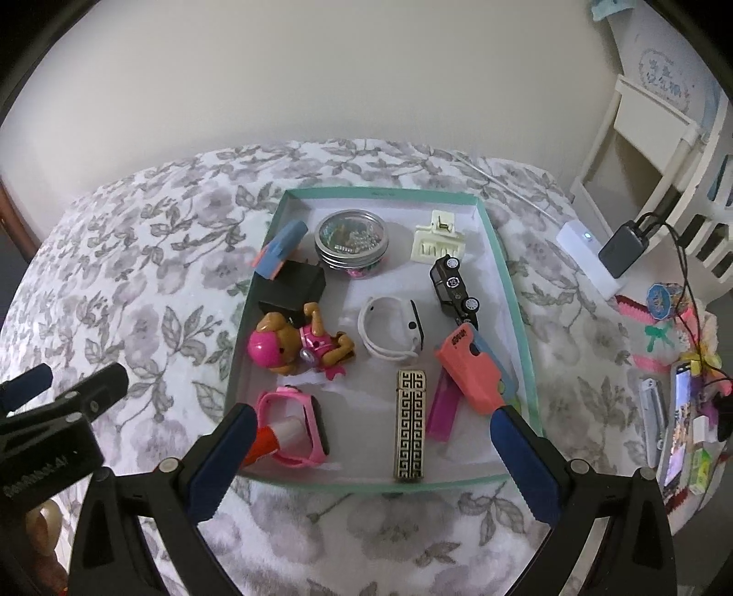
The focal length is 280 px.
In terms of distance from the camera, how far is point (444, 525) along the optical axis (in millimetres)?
166

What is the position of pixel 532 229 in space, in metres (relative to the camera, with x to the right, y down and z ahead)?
(0.216, -0.127, 0.321)

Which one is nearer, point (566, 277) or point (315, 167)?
point (566, 277)

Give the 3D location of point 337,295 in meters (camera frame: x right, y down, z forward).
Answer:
(-0.031, -0.025, 0.256)

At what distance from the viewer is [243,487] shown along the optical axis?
174mm

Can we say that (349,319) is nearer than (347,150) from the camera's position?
Yes

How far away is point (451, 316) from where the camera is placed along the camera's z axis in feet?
0.794

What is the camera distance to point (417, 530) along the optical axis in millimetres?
165

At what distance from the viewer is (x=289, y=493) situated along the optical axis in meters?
0.176

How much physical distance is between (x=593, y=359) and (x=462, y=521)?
0.213 meters

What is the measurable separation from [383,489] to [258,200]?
35.6 centimetres

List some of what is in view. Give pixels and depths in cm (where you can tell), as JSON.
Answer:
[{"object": "red-and-white tube", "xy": [275, 435], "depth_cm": 16.6}, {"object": "white watch band", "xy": [392, 330]}, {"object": "pink watch", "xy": [318, 430], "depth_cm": 18.2}, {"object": "blue-and-orange block", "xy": [279, 250], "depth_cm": 21.2}, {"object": "black toy car", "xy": [453, 289], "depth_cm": 22.8}, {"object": "black box", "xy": [292, 286], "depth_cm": 22.5}]

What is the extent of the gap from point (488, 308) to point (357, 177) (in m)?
0.251

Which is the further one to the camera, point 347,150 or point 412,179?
point 347,150

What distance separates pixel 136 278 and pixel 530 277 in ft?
1.587

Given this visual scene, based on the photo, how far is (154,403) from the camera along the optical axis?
0.198 m

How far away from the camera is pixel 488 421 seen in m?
0.204

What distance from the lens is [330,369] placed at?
8.18 inches
